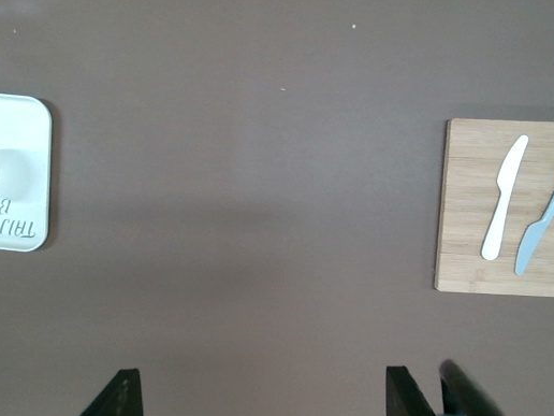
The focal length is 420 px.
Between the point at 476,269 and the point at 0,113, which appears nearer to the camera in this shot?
the point at 476,269

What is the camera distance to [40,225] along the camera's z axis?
610 millimetres

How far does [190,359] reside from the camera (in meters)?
0.614

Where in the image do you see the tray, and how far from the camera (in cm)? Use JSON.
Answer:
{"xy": [9, 124], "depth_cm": 60.1}

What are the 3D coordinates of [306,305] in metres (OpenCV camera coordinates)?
(0.043, 0.142, 0.597)

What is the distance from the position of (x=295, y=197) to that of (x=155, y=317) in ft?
0.895

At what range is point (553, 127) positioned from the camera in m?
0.541

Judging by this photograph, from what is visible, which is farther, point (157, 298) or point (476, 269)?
point (157, 298)

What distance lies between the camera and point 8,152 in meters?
0.605

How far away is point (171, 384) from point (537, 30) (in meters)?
0.718

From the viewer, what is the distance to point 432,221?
0.577m

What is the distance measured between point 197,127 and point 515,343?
1.811 ft

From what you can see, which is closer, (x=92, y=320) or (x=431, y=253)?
(x=431, y=253)

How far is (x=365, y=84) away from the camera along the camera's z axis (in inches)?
22.43

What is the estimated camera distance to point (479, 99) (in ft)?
1.840

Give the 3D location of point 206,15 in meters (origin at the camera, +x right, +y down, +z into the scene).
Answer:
(-0.096, -0.262, 0.576)

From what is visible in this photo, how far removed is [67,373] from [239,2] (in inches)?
23.47

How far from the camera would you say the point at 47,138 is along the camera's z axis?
59.9 cm
